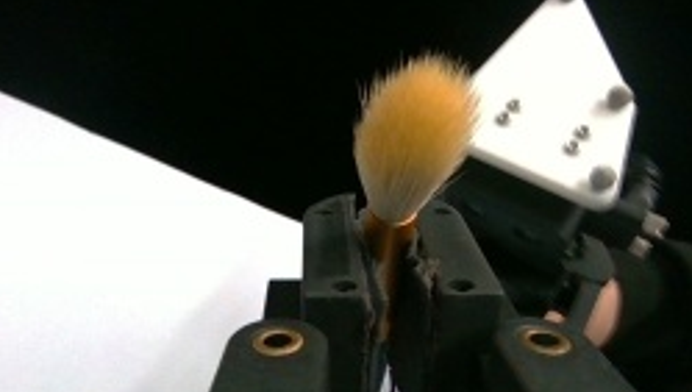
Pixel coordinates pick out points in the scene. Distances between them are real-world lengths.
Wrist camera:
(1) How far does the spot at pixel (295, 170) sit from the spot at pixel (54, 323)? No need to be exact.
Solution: Roughly 818 mm.
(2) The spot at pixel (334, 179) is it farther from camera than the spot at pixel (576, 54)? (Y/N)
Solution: Y
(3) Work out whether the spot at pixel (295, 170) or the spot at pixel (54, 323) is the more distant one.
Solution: The spot at pixel (295, 170).
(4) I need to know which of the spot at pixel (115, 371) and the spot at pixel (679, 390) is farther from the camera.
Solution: The spot at pixel (679, 390) sits farther back.
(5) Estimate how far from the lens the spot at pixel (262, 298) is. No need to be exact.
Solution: Maybe 410 mm.
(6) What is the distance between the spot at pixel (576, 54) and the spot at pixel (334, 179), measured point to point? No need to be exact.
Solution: About 916 mm.
